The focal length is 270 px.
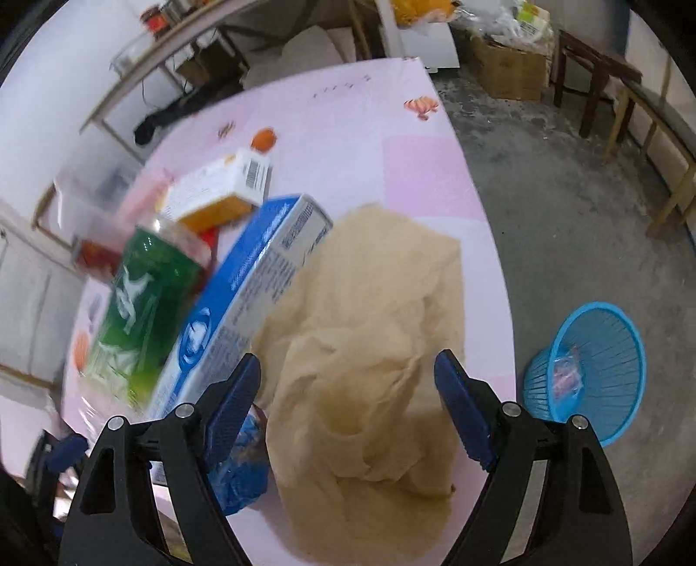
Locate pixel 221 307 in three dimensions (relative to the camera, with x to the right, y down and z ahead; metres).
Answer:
(-0.066, 0.010, 0.132)

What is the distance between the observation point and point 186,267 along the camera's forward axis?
0.166 metres

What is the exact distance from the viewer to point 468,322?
13.8 cm

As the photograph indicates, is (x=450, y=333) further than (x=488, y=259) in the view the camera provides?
No

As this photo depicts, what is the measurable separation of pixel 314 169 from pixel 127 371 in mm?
228

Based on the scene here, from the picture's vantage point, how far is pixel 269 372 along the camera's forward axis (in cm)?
13.8

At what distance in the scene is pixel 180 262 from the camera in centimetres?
16.1

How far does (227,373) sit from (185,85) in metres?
1.716

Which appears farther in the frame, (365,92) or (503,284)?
(365,92)

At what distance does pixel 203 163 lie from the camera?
1.031 feet

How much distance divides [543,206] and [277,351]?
0.866 meters

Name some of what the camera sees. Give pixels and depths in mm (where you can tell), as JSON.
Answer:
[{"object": "blue waste basket", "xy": [591, 374]}, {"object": "tan paper bag", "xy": [370, 347], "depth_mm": 120}, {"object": "small orange-white box", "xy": [222, 191], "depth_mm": 199}]

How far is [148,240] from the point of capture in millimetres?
147

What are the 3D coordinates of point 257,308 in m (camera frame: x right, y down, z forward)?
(-0.047, 0.011, 0.138)

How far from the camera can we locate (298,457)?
9.6 centimetres

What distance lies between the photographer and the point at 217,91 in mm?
766

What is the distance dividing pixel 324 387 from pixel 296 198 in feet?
0.340

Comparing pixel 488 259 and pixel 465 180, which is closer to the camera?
pixel 488 259
